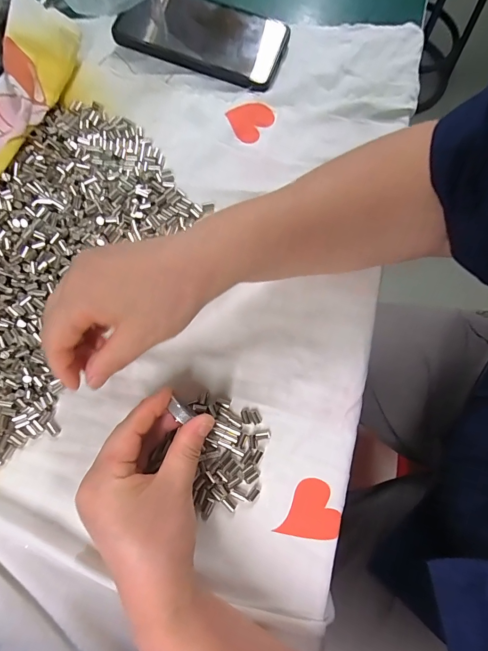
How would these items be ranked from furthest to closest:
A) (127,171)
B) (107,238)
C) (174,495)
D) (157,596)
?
(127,171)
(107,238)
(174,495)
(157,596)

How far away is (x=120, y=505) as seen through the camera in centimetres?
18.2

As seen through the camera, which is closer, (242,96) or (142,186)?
(142,186)

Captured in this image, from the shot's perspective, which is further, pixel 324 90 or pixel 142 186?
pixel 324 90

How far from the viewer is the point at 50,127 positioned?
357 mm

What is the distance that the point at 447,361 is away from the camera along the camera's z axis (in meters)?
0.436

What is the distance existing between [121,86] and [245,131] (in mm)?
130

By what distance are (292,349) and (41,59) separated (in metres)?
0.349

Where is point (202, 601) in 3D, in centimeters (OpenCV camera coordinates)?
(-2.4, 15.9, 18.5)

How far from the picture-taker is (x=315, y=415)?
275 mm

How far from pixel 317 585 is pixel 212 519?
86 mm

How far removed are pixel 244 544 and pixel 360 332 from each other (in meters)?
0.185

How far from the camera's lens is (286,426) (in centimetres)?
27.1

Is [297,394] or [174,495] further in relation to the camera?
[297,394]

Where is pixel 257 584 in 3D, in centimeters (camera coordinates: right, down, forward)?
(1.0, 18.1, 22.8)

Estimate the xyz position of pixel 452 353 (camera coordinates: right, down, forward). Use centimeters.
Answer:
(23.9, 3.9, 43.6)

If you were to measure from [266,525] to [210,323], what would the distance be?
0.159 meters

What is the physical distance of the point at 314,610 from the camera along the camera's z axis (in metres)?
0.223

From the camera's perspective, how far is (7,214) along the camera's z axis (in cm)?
30.6

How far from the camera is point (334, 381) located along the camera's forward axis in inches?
11.32

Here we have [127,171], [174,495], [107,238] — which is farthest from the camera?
[127,171]

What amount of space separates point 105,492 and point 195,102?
1.189ft

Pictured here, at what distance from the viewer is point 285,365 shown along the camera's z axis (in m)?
0.289
